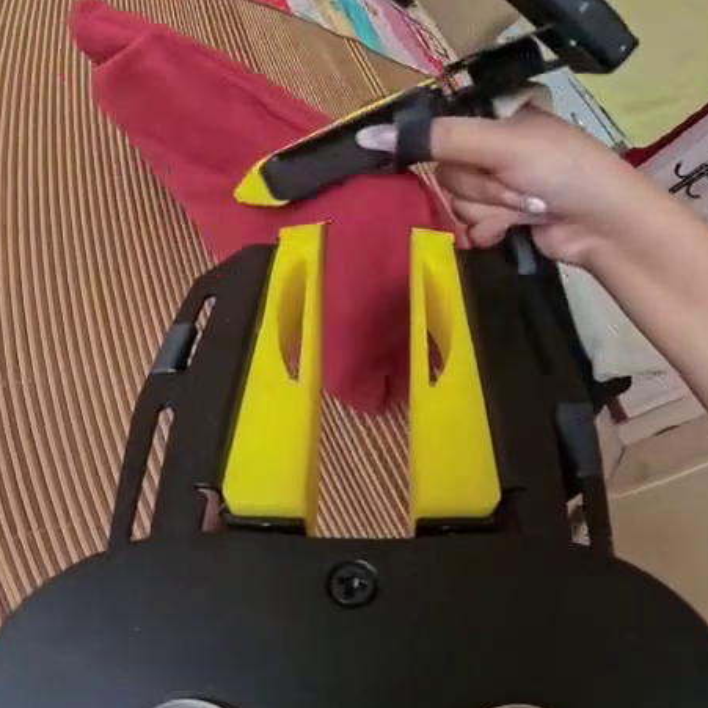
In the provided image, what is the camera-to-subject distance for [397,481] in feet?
1.305

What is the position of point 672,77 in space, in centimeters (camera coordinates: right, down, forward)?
(152.2, -120.1, 145.1)

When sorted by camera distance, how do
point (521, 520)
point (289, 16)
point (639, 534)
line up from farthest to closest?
point (639, 534), point (289, 16), point (521, 520)

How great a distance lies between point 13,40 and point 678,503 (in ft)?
6.616

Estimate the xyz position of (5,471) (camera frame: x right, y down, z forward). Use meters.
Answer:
(-0.196, 0.079, 0.210)

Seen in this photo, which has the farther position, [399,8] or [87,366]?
[399,8]

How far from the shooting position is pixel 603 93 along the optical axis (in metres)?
1.682

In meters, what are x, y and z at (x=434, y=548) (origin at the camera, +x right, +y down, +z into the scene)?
(0.010, 0.027, 0.058)

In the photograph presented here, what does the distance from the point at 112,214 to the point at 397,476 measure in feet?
1.073

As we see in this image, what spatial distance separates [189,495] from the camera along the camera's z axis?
7.0cm

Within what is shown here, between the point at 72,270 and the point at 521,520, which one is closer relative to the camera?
the point at 521,520

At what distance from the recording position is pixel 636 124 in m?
1.640

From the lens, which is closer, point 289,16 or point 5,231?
point 5,231

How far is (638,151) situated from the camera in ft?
5.868

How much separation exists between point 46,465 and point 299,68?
0.629 metres

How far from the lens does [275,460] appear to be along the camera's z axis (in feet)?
0.245

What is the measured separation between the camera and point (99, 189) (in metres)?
0.306

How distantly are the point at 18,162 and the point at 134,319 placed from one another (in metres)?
0.156

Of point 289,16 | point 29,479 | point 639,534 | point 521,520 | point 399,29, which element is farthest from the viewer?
point 639,534

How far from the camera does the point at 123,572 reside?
5.5 centimetres

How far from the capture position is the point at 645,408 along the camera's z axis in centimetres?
235.9

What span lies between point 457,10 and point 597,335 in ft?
5.943

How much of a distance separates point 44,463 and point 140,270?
0.514 feet
